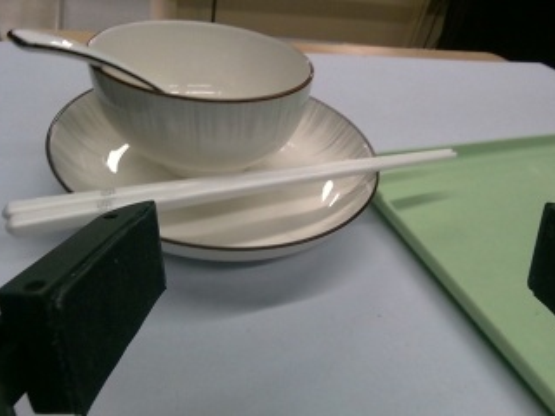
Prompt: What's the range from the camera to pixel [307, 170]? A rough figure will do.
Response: It's about 20 centimeters away.

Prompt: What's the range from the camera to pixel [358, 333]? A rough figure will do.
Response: It's about 17 centimeters away.

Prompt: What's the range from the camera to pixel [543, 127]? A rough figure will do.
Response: It's about 41 centimeters away.

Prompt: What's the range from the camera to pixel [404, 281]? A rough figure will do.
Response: It's about 20 centimeters away.

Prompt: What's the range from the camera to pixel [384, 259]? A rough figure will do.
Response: It's about 21 centimeters away.

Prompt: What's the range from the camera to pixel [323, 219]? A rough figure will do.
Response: It's about 21 centimeters away.

